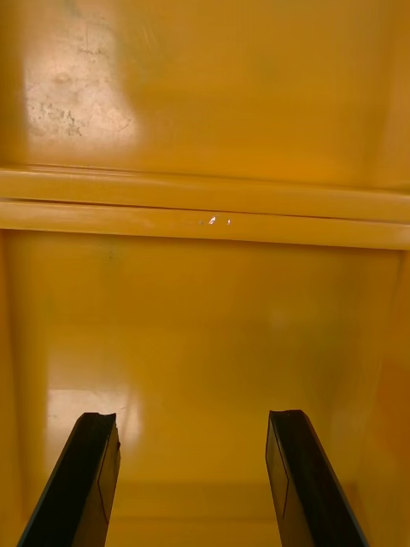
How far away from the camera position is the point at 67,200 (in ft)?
0.583

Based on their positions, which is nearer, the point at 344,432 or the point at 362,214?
the point at 362,214

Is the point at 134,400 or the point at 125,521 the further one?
the point at 125,521

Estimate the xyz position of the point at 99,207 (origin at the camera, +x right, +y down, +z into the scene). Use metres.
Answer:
(-0.052, -0.031, 0.179)

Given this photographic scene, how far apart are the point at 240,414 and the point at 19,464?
0.632 feet

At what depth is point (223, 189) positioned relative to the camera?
0.180 metres

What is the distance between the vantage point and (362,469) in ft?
0.969

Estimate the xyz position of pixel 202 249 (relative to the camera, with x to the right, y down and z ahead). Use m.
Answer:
(0.004, -0.011, 0.250)

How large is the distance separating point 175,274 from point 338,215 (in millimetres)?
122

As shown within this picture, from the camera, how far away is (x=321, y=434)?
291 millimetres

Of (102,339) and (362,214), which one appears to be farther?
(102,339)

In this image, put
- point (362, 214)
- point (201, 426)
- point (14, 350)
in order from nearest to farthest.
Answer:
point (362, 214) < point (14, 350) < point (201, 426)

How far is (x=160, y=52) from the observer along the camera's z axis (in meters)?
0.219

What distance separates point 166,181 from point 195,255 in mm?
83

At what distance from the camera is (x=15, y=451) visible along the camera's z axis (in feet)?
0.905

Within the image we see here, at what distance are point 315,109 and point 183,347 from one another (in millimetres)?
200

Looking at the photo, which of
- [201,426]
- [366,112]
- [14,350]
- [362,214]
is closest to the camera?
[362,214]

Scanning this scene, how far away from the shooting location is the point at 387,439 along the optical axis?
269 millimetres

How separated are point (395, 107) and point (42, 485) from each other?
41.5 centimetres

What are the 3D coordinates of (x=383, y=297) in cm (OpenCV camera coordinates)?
(14.8, 2.5, 26.4)

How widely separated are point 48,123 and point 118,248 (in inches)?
3.81

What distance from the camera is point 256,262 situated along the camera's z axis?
0.833 feet

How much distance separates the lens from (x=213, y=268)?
0.254 meters
